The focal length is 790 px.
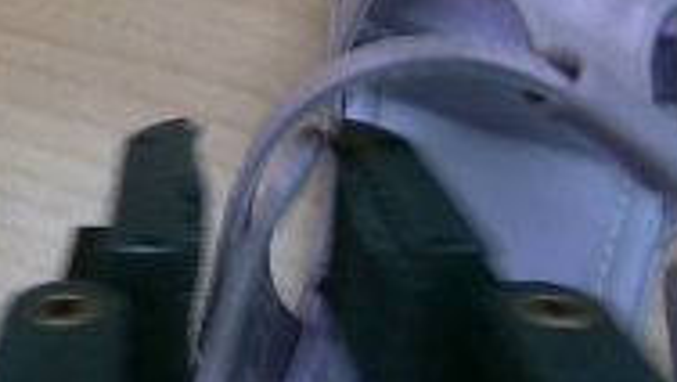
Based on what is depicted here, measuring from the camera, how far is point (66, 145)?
14.9 centimetres

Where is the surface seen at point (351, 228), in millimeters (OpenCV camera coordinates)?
(1, 4, 85)

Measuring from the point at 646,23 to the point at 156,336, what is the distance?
0.244 ft

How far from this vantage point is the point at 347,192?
9.0 cm

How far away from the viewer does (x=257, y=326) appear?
0.108 meters

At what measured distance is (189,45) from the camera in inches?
6.44

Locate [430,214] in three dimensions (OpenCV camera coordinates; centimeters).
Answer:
(0.9, 0.2, 8.4)

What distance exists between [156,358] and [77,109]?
0.297 ft

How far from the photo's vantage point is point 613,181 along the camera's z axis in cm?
12.5

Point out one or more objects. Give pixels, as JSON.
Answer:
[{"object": "star-trimmed sandal", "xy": [534, 63]}]

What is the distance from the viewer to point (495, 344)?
7.0cm

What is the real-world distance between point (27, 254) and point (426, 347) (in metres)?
0.089

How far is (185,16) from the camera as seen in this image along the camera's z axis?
167 mm

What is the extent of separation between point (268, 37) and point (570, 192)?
73mm

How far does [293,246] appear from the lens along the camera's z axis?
0.139 metres
